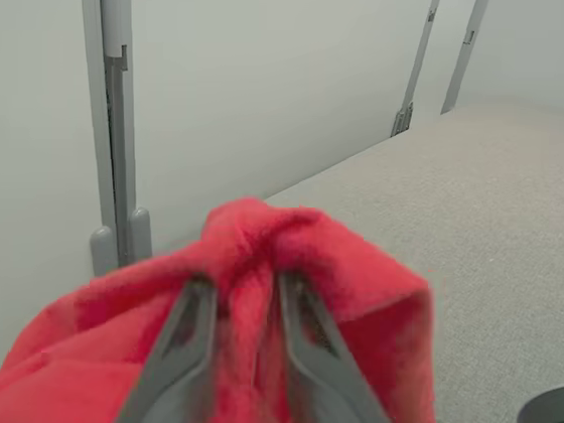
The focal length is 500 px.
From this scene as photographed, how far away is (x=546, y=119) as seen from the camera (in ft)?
3.648

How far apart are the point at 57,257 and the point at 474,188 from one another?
605 millimetres

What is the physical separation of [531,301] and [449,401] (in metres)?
0.160

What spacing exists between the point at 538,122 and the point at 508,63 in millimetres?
409

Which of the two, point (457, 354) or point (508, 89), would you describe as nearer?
point (457, 354)

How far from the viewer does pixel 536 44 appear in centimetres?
133.7

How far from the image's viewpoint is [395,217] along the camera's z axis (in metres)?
0.621

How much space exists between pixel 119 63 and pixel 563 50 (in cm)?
115.8

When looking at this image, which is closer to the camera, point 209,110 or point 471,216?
point 471,216

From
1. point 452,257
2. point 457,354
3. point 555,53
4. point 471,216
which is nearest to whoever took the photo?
point 457,354

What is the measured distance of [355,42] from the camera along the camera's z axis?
1.179m

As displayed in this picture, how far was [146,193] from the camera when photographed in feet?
2.656

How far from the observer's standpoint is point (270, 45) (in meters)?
0.927

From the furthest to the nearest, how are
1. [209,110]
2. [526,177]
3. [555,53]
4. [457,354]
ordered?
1. [555,53]
2. [209,110]
3. [526,177]
4. [457,354]

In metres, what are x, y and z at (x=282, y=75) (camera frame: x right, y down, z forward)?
(-0.001, -0.269, 0.997)

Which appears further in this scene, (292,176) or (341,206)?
(292,176)

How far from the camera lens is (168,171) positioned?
32.67 inches

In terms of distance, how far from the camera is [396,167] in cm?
77.7

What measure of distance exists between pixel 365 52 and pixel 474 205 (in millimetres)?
691

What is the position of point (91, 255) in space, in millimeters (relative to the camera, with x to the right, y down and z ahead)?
(-297, 68, 750)

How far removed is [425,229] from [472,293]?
0.378ft

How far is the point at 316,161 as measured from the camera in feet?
4.174

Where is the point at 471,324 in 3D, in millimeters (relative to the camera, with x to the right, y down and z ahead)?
(180, 108, 469)
